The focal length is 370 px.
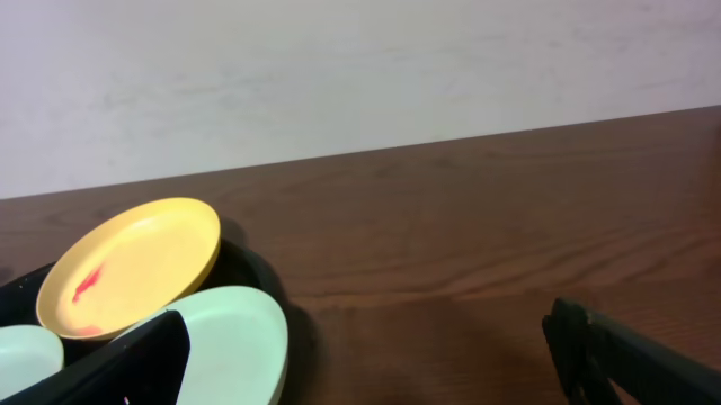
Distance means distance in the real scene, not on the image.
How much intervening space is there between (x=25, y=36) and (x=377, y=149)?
541 mm

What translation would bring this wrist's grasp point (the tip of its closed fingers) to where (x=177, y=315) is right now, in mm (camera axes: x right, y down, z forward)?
(-46, -6, -2)

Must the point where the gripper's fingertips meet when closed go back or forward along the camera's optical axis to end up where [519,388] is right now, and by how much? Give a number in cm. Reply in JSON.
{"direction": "forward", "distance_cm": 14.8}

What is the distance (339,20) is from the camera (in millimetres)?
511

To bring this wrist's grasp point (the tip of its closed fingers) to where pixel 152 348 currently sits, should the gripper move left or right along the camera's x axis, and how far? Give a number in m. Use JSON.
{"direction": "left", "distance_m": 0.045}

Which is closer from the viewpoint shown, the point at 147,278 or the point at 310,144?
the point at 147,278

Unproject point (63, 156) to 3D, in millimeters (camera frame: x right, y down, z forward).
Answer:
(-504, -76, 621)

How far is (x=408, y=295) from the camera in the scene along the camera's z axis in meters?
0.328

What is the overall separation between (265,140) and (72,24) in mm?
307

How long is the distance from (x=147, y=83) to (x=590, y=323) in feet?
2.102

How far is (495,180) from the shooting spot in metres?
0.475

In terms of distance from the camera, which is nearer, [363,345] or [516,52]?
[363,345]

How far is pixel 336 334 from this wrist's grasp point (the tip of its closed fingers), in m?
0.223

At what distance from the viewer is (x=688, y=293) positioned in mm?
286

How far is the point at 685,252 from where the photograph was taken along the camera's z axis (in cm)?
32.3

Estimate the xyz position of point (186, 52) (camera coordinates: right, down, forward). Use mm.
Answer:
(-251, -219, 533)

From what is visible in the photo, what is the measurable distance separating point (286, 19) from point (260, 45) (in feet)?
0.174

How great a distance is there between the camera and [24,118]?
0.586 metres

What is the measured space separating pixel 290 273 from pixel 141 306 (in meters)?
0.146

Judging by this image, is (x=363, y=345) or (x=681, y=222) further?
(x=681, y=222)

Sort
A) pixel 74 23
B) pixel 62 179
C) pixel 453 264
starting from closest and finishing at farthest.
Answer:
pixel 453 264
pixel 74 23
pixel 62 179

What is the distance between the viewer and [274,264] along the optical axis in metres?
0.394

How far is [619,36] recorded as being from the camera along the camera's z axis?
1.701ft

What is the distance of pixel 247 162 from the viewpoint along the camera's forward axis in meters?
0.626

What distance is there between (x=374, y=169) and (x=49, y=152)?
21.92 inches

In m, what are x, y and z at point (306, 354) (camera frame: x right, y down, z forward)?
(-0.040, 0.123, 0.290)

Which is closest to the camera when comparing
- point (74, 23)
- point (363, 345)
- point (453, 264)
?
point (363, 345)
